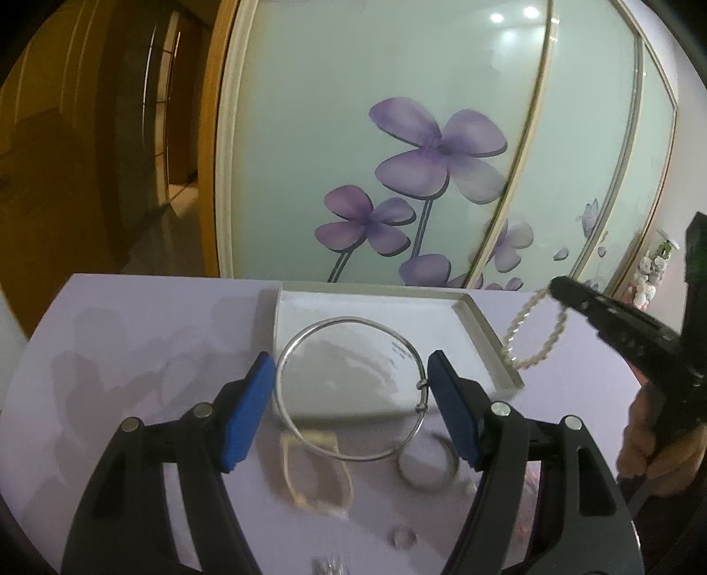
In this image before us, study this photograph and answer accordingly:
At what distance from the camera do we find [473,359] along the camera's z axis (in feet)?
1.107

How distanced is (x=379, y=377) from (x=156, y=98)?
2.596 metres

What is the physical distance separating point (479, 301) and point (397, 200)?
37.0cm

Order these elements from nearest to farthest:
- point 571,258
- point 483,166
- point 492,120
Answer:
point 492,120 → point 483,166 → point 571,258

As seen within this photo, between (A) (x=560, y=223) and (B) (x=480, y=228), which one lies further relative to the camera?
(A) (x=560, y=223)

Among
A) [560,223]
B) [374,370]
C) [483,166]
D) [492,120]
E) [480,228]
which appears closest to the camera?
[374,370]

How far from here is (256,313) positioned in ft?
1.091

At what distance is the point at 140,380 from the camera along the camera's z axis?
0.212 metres

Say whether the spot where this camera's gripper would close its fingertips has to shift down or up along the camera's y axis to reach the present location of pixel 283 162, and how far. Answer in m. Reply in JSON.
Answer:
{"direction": "up", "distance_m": 0.332}

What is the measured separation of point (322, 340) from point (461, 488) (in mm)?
228

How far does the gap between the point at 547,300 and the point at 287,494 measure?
639 millimetres

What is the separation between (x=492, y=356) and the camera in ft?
1.105

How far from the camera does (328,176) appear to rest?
0.621 m

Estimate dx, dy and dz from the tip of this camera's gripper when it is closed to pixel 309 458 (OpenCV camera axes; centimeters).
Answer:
(-3.8, 11.5, 7.4)

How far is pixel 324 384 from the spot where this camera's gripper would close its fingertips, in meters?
0.157

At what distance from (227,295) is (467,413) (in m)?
0.347

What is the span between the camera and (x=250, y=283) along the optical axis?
0.377 m

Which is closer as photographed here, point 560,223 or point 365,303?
point 365,303

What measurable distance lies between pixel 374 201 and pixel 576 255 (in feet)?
3.843

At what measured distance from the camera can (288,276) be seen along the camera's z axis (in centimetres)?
78.6

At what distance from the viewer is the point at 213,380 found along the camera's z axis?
244mm

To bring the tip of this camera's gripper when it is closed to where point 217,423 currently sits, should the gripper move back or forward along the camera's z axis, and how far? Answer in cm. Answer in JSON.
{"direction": "back", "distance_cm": 6.5}

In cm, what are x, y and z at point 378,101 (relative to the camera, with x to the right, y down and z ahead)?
(6.0, -43.5, 51.9)

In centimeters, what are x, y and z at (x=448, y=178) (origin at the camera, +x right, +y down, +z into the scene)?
(26.5, -30.5, 67.4)

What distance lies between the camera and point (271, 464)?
19.1cm

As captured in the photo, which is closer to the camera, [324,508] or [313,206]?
[324,508]

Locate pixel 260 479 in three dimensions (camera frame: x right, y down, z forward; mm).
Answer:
(-77, 160, 177)
